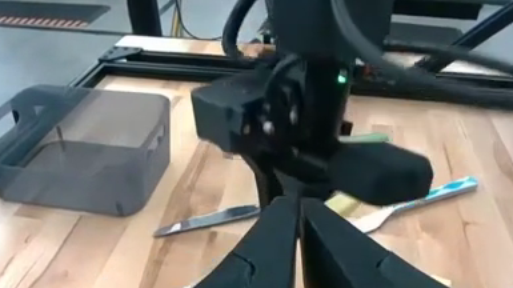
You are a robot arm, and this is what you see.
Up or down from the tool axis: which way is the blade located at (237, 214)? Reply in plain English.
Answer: It's down in the gripper's frame.
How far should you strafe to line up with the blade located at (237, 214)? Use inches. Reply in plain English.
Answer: I'd say 1.3 inches left.
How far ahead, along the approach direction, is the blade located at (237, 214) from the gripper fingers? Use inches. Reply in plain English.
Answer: Approx. 12.4 inches.
